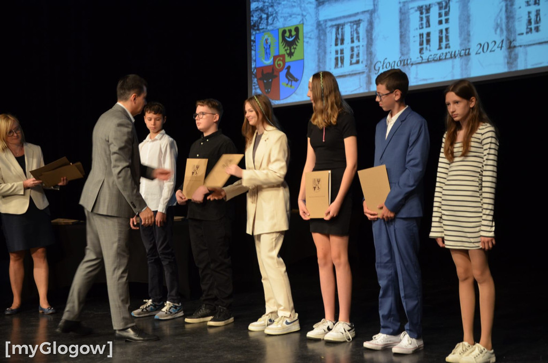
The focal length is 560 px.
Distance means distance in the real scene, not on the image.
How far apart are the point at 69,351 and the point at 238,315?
1240 mm

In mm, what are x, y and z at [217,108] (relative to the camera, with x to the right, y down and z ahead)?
(-380, -487, 3783)

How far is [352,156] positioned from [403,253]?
60 cm

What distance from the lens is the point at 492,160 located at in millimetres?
2602

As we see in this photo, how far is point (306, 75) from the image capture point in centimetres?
571

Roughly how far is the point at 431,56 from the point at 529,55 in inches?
31.6

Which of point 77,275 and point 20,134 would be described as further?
point 20,134

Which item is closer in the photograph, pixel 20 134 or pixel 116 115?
pixel 116 115

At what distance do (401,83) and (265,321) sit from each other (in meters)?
1.65

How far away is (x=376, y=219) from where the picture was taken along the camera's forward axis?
2.98 metres

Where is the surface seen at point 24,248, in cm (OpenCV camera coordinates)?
(-183, 49, 413)

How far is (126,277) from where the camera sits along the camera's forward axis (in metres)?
3.20

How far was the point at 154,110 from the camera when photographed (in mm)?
4035

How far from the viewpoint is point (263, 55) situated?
610 centimetres

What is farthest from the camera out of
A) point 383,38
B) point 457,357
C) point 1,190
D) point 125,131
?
point 383,38

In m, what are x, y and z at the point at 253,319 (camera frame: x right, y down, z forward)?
(-0.13, 0.93, 3.78)

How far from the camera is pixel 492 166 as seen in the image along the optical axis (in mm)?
2600

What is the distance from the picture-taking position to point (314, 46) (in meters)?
5.66

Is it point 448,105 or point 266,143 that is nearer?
point 448,105

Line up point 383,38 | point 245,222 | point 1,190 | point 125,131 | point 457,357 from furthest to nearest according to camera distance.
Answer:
1. point 245,222
2. point 383,38
3. point 1,190
4. point 125,131
5. point 457,357

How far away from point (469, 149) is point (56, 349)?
2413 mm

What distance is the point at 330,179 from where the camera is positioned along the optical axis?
3.18 m

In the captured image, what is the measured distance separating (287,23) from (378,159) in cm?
324
